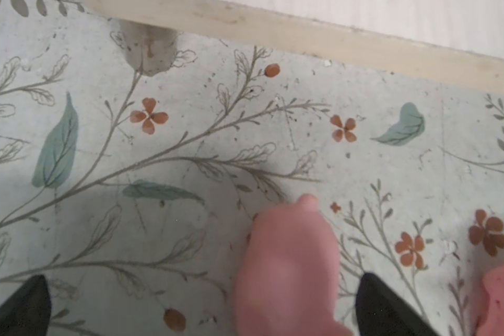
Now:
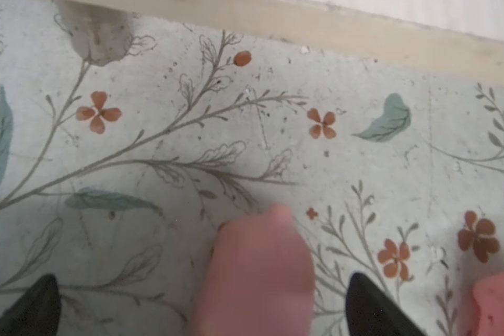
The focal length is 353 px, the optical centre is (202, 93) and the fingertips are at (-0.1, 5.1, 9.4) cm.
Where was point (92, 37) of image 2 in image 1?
[146, 51]
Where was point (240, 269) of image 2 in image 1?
[276, 247]
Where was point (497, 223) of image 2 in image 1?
out of view
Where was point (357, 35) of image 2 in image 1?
[375, 52]
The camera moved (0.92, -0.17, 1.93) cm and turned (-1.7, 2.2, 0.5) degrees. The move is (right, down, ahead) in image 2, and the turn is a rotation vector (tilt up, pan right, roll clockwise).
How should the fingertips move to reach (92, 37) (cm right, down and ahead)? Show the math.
Same point in image 1: (146, 51)
Lens distortion: small
Corrected for the turn = (146, 51) rotated by (1.7, -2.2, -0.5) degrees = (131, 41)
Parallax in x = 131 - 92 = 39 px
Pixels from centre = 131 - 202 = -71 px
Depth = (focal length * move right - pixels from centre * move ahead) / parallax = (353 * 0.92 - (-71) * 1.93) / 39 = (324.76 - (-137.03)) / 39 = 461.79 / 39 = 11.8 cm
Right of the camera: about -3.7 cm
Down from the camera: about -1.7 cm
Offset = (right, down, depth) - fingertips = (-3.7, -1.7, 11.8) - (-0.1, 5.1, 9.4) = (-3.6, -6.8, 2.4) cm
Between the fingers? no
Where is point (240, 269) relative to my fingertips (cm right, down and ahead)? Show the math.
Same point in image 1: (276, 247)
Lens distortion: small
Corrected for the turn = (276, 247) rotated by (1.7, -2.2, -0.5) degrees = (262, 233)
Parallax in y = 233 - 269 = -36 px
Pixels from centre = 233 - 93 = 140 px
Depth = (focal length * move down - pixels from centre * move ahead) / parallax = (353 * (-0.17) - 140 * 1.93) / (-36) = (-60.01 - 270.2) / (-36) = -330.21 / (-36) = 9.2 cm
Right of the camera: about 1.0 cm
Down from the camera: about 4.3 cm
Offset = (right, down, depth) - fingertips = (1.0, 4.3, 9.2) - (-0.1, 5.1, 9.4) = (1.1, -0.8, -0.2) cm
Between the fingers? yes
